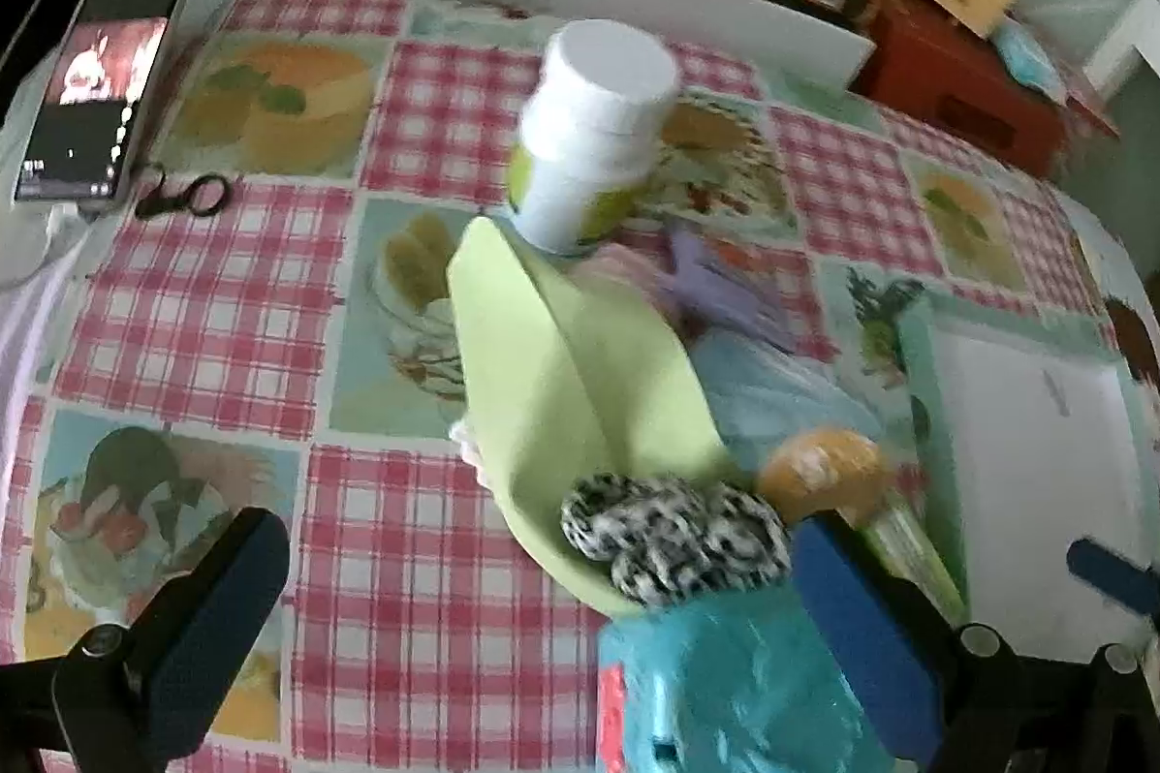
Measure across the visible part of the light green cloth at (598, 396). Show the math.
True size ≈ 7.9 cm
Endpoints: (479, 449), (687, 358)
Apparent size = √((687 - 479)² + (449 - 358)²) = 227 px
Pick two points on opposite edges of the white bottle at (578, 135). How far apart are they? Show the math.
True size ≈ 5.5 cm
Endpoints: (522, 116), (654, 161)
Apparent size = √((654 - 522)² + (161 - 116)²) = 139 px
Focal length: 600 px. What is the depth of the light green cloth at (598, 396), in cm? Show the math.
Depth = focal length · true size / apparent size = 600 · 7.9 / 227 = 20.9 cm
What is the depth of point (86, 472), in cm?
18.3
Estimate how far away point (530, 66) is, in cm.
33.0
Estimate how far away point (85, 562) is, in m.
0.168
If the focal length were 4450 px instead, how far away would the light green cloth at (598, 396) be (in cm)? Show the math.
Depth = focal length · true size / apparent size = 4450 · 7.9 / 227 = 154.9 cm
